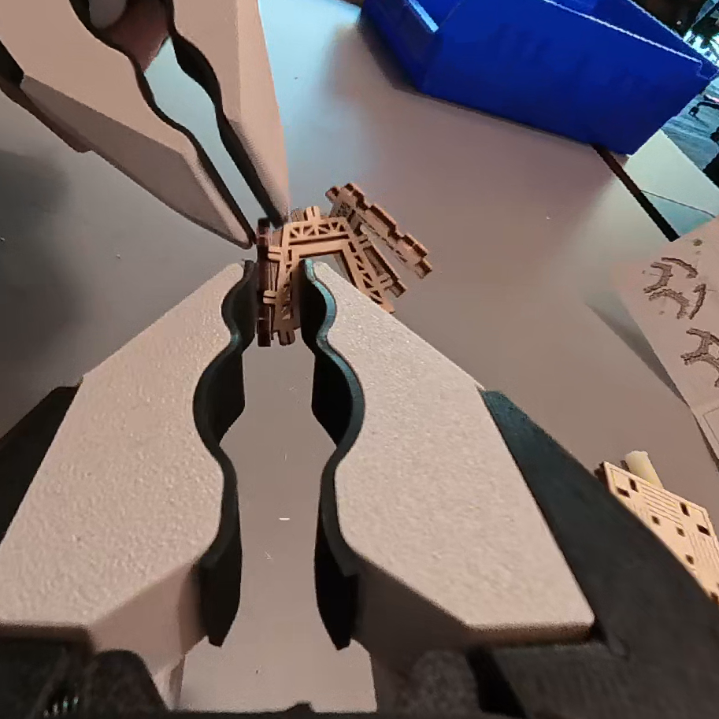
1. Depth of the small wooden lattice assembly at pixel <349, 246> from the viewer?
15.1 cm.
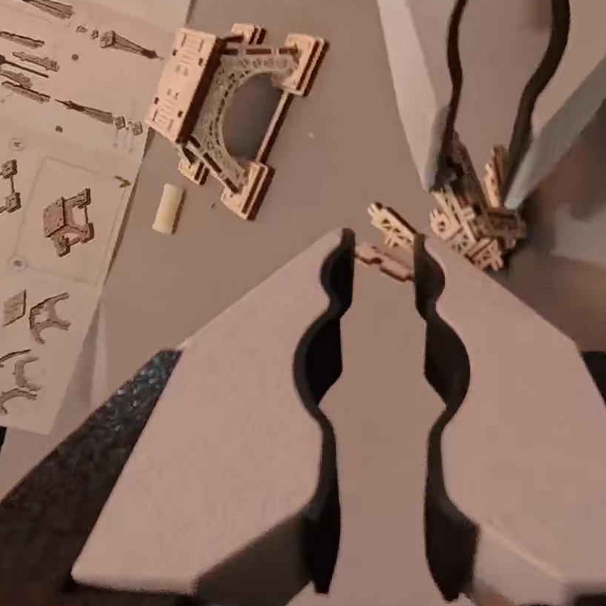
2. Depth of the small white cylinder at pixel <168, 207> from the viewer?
32.9 cm.
